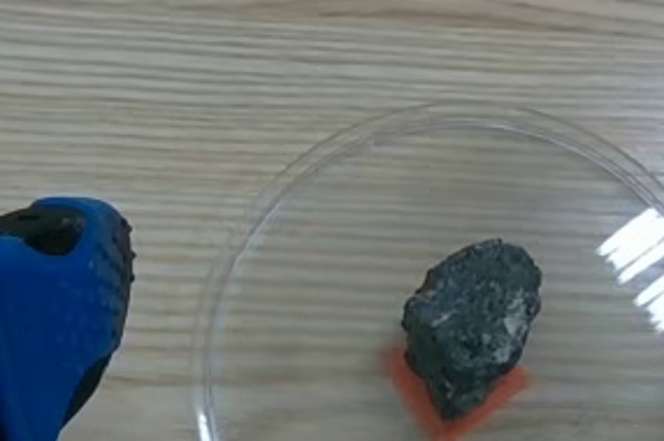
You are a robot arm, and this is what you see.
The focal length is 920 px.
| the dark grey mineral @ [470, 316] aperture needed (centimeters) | 2.7 |
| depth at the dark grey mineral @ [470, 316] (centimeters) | 14.7 |
